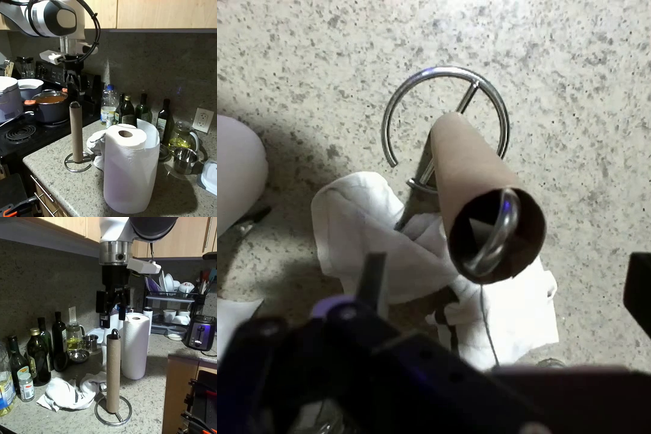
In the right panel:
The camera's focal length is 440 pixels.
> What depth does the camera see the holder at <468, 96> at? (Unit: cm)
44
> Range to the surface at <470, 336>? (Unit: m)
0.49
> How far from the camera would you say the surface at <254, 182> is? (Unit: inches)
17
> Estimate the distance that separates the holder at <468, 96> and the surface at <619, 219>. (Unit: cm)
22
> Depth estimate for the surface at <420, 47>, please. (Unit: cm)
44
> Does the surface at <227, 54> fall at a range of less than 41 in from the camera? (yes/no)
yes
